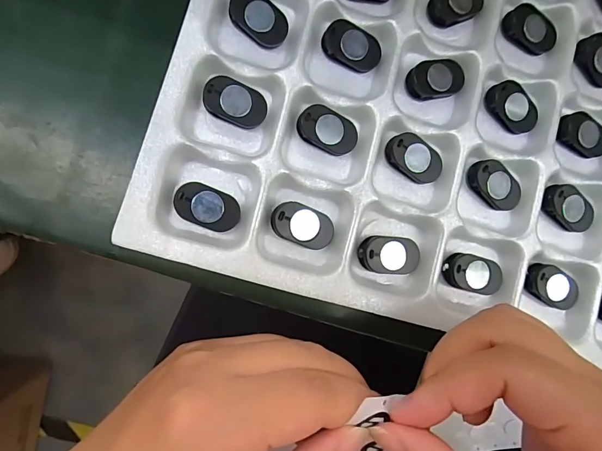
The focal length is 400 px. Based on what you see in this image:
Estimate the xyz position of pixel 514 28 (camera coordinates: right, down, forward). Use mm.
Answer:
(109, -101, 202)

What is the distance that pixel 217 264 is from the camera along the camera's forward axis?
0.167m

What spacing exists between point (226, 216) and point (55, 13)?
117 mm

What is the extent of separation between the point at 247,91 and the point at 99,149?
0.071 m

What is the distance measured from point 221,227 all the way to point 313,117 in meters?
0.065

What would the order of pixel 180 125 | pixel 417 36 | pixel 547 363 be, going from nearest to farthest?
pixel 547 363, pixel 180 125, pixel 417 36

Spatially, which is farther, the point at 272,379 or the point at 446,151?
the point at 446,151

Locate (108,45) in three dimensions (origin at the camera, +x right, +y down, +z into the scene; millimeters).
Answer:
(-87, -81, 178)

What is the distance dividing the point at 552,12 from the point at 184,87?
19.3cm

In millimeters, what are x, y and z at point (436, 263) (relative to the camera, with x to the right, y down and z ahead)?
(64, 18, 188)

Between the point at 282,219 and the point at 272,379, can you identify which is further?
the point at 282,219

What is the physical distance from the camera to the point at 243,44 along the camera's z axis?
188 millimetres

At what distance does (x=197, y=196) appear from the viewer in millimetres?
172

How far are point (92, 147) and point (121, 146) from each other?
12 mm

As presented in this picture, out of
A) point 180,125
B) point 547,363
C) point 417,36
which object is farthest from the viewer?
point 417,36

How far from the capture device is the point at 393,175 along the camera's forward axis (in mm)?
196

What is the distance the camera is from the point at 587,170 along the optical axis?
8.42 inches

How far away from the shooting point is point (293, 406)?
0.422 ft

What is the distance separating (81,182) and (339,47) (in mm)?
132

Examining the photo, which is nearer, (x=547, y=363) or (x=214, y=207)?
(x=547, y=363)

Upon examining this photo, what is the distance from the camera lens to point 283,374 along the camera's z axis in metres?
0.134

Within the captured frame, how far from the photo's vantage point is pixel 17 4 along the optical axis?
0.173 meters

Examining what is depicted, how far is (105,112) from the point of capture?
0.582 feet
